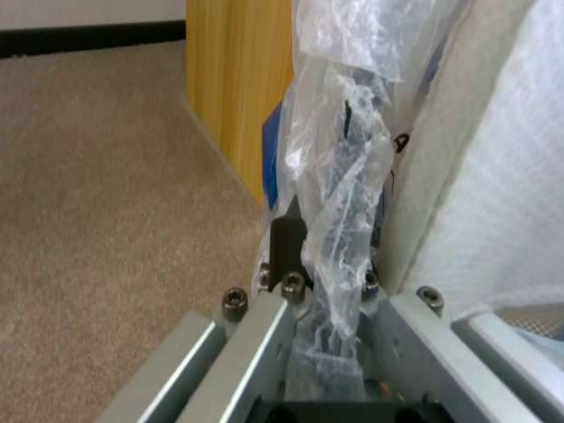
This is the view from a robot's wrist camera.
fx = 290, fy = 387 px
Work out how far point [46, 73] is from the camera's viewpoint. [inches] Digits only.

28.3

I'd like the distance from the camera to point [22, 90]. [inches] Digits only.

26.3

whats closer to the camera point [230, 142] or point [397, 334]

point [397, 334]

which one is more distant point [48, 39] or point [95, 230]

point [48, 39]

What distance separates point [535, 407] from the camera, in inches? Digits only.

2.4

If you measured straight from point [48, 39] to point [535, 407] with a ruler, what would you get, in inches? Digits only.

39.6

